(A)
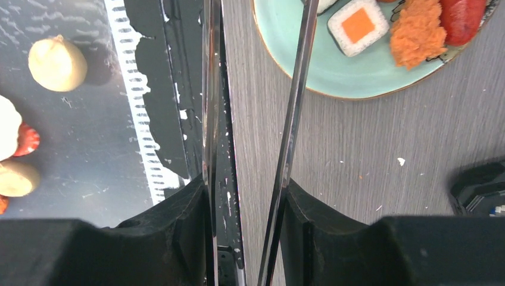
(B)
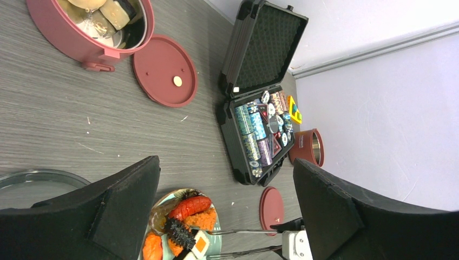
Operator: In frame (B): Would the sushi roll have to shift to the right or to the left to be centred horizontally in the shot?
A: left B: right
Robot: B
